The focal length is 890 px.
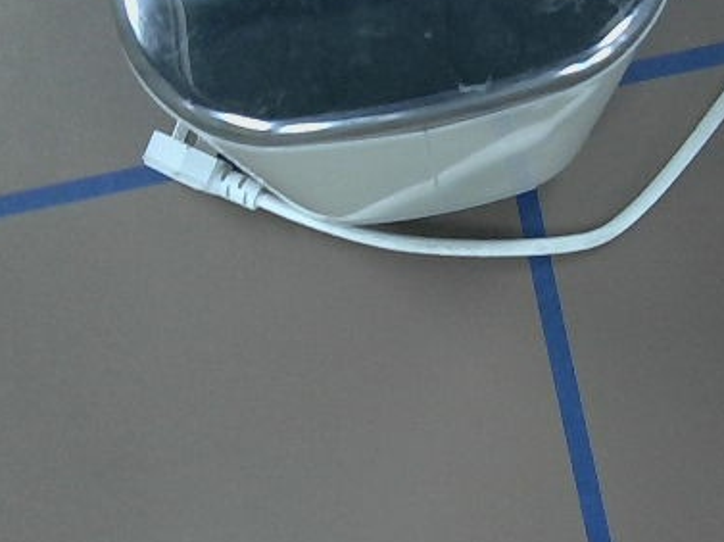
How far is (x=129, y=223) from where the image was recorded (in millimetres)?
427

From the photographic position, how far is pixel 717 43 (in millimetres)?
397

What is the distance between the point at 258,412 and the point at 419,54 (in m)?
0.228

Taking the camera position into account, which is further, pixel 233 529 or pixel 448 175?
pixel 233 529

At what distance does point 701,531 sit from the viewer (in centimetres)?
38.1

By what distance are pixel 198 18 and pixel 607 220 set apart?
22.7 cm

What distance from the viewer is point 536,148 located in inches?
11.75

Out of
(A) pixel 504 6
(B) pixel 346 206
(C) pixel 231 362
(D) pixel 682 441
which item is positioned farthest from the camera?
(C) pixel 231 362

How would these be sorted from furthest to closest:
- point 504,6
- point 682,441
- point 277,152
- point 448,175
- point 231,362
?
point 231,362 → point 682,441 → point 448,175 → point 277,152 → point 504,6

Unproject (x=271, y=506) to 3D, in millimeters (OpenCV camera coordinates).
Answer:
(-41, 107, 407)

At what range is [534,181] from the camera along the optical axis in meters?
0.364

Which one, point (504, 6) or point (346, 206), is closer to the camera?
point (504, 6)

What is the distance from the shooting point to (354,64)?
0.229m

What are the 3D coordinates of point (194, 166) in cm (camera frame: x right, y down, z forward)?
(-7.4, -4.7, 40.4)

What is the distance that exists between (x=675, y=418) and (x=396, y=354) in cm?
12.7

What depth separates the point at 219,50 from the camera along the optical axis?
0.234m

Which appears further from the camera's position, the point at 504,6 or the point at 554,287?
the point at 554,287

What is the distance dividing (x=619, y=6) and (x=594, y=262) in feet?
0.626

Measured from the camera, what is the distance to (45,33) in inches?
17.31

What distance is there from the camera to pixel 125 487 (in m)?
0.417

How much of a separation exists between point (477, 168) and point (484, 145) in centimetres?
3.5

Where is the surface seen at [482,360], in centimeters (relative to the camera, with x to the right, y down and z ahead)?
(5.5, 4.0, 40.0)

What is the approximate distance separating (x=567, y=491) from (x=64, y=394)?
23.5 centimetres
